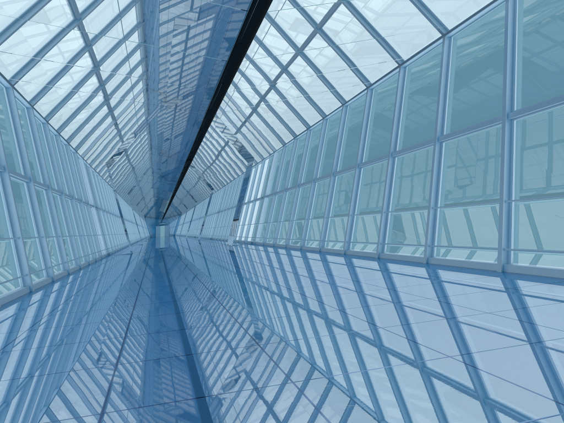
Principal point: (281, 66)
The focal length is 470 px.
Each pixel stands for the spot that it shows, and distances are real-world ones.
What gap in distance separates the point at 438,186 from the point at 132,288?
18.9ft

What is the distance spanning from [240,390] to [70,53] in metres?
7.40

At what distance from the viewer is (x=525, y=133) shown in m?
45.4

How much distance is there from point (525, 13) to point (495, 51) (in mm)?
6653

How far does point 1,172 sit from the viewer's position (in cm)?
894

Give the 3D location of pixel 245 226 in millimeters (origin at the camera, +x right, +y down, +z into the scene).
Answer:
(-1854, 8122, 23604)

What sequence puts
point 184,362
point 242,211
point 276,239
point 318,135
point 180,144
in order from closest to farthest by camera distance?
point 184,362 < point 180,144 < point 276,239 < point 242,211 < point 318,135

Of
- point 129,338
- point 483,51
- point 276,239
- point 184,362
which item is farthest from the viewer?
point 483,51

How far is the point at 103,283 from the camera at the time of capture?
29.5 feet

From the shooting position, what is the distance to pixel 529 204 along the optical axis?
1669 inches

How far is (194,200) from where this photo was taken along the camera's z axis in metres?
54.8

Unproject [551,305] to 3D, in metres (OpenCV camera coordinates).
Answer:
(2.38, 2.12, 4.12)

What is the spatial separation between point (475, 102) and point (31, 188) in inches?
1645

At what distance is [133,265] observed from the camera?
539 inches

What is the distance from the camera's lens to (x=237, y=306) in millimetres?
5272

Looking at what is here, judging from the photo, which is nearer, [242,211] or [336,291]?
[336,291]

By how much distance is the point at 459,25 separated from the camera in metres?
9.58

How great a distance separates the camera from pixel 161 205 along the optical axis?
51.1m

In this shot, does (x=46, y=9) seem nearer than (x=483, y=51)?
Yes

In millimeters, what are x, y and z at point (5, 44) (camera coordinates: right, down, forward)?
(-5092, -403, 8597)

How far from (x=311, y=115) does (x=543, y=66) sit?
42269 mm

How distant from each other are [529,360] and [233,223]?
23.7m

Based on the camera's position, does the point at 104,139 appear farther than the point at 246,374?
Yes
